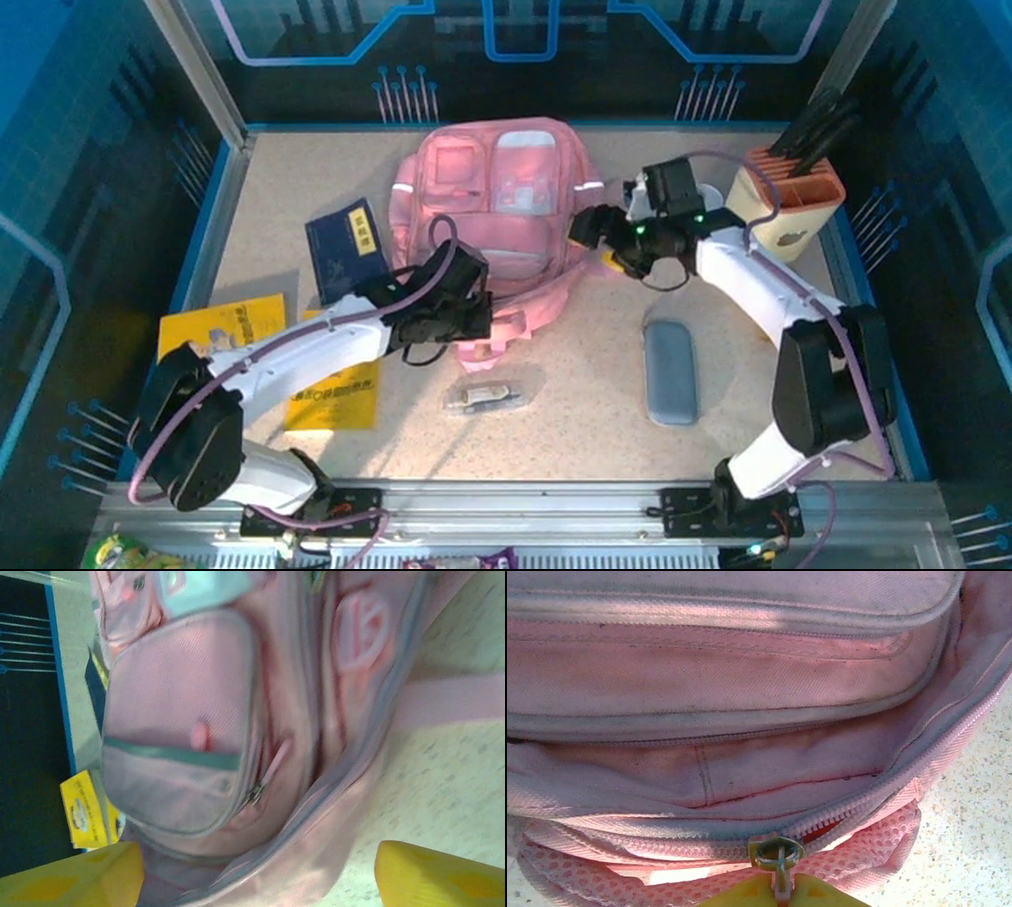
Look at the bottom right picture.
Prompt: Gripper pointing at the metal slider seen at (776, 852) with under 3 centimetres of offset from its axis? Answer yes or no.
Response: yes

